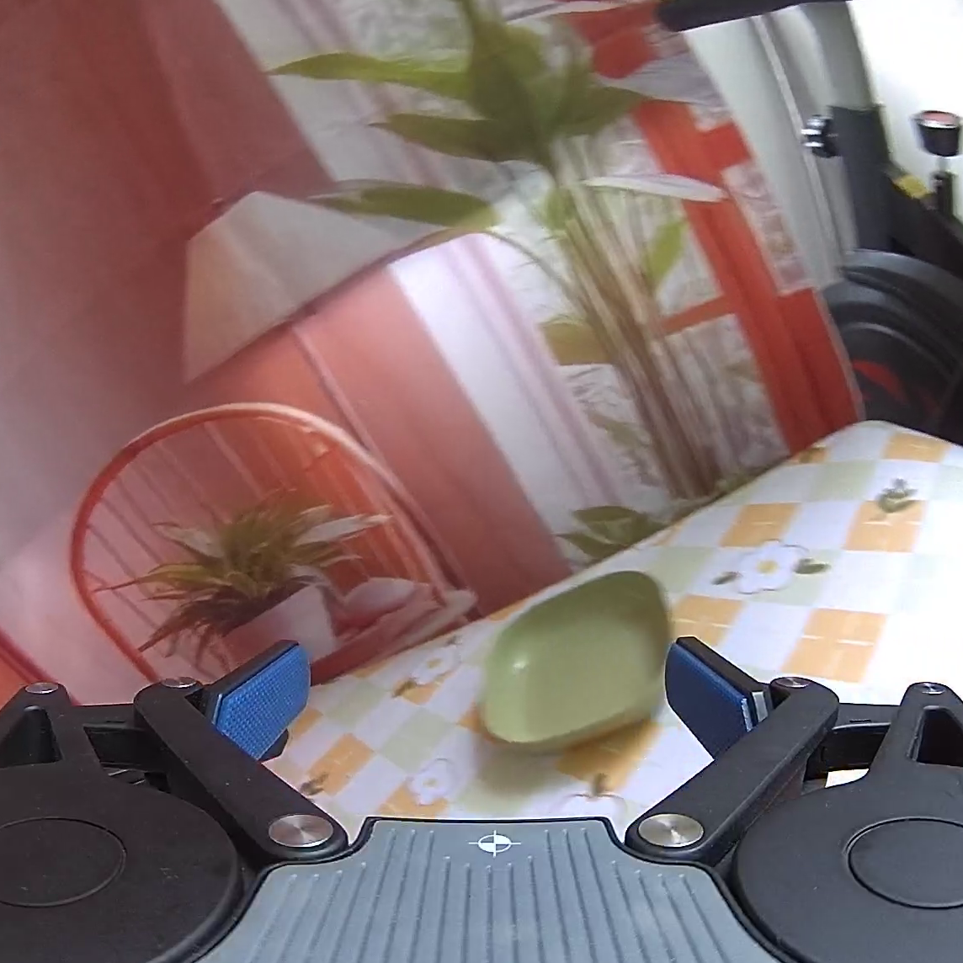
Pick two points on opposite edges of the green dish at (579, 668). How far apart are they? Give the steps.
Actual size ≈ 15.0 cm
Opposite edges: (480, 703), (672, 627)
Apparent size = √((672 - 480)² + (703 - 627)²) = 206 px
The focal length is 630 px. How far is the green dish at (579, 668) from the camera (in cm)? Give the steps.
Distance from the camera = focal length × actual size / apparent size = 630 × 15.0 / 206 = 45.9 cm
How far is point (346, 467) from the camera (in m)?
0.643
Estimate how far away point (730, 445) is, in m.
0.667
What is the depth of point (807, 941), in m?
0.038
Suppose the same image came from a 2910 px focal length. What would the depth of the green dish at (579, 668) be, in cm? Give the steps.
Distance from the camera = focal length × actual size / apparent size = 2910 × 15.0 / 206 = 211.9 cm
